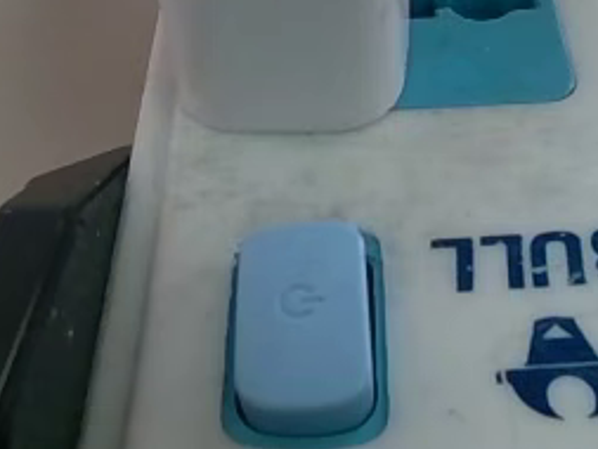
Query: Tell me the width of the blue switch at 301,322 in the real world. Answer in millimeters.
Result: 11 millimeters
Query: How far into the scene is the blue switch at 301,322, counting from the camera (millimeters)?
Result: 75 millimeters
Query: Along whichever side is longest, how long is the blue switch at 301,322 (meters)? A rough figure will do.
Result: 0.02 meters
